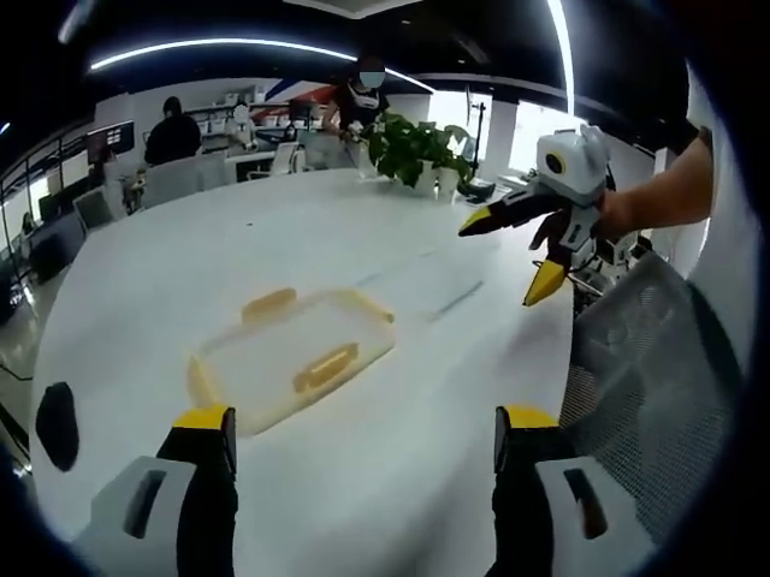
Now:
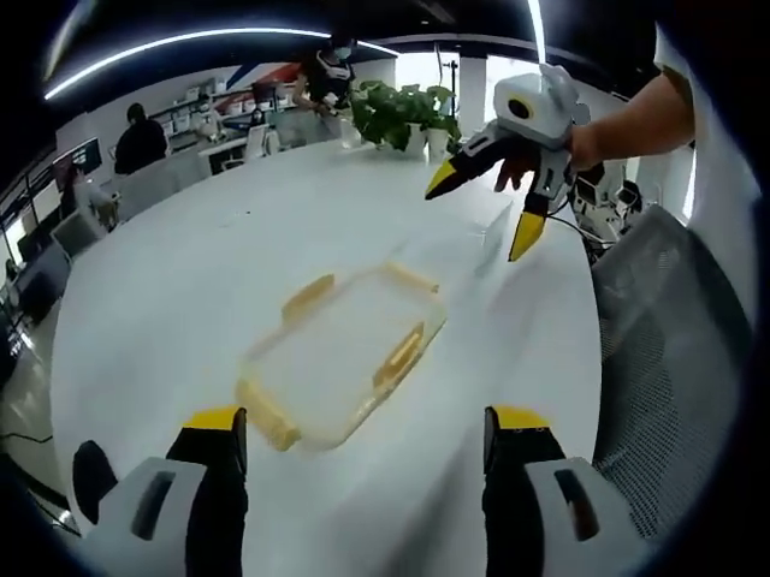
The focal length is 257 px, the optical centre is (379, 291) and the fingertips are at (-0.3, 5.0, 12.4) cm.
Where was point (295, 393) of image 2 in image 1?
[234, 385]
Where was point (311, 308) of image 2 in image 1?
[271, 316]
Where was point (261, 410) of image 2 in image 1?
[203, 393]
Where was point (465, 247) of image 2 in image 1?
[439, 285]
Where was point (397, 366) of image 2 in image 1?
[320, 376]
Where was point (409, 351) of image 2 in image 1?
[335, 366]
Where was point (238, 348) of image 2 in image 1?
[201, 339]
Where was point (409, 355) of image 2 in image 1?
[336, 369]
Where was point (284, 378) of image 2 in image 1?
[229, 370]
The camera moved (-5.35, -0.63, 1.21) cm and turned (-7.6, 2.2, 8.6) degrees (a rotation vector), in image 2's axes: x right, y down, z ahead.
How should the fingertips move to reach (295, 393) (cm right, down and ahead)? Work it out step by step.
Match in image 1: (234, 385)
Lens distortion: too large to triangulate
Depth by eye ≈ 17.8 cm
Right of the camera ≈ -6.5 cm
Down from the camera ≈ 7.9 cm
Offset = (right, down, depth) - fingertips = (-6.5, 7.9, 17.8) - (-0.3, 5.0, 12.4) = (-6.2, 2.9, 5.4) cm
Would closing now pinch that exact spot? no
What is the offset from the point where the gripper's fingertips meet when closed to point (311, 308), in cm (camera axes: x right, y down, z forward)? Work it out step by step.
Match in image 1: (271, 316)
Lens distortion: too large to triangulate
Depth by eye ≈ 24.5 cm
Right of the camera ≈ -6.7 cm
Down from the camera ≈ 1.7 cm
Offset = (right, down, depth) - fingertips = (-6.7, 1.7, 24.5) - (-0.3, 5.0, 12.4) = (-6.4, -3.3, 12.1) cm
Would closing now pinch that exact spot? no
